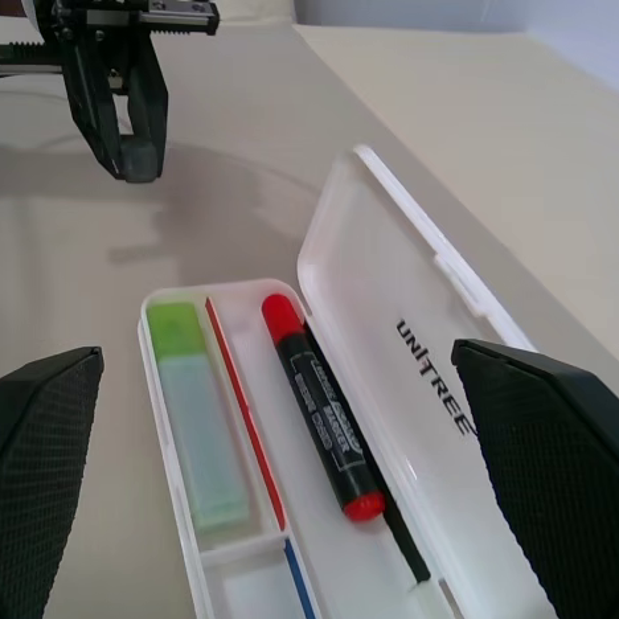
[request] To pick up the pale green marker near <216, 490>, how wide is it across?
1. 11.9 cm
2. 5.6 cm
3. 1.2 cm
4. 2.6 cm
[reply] 4
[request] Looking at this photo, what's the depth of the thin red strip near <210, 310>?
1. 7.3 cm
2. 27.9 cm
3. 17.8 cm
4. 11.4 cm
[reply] 2
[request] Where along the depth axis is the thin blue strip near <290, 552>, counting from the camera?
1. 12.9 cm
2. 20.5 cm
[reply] 2
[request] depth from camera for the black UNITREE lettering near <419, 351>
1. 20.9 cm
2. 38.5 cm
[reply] 1
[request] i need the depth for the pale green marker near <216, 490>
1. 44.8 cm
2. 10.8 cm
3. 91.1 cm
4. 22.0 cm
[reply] 4
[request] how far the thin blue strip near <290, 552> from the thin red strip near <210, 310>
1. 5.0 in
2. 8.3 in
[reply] 1
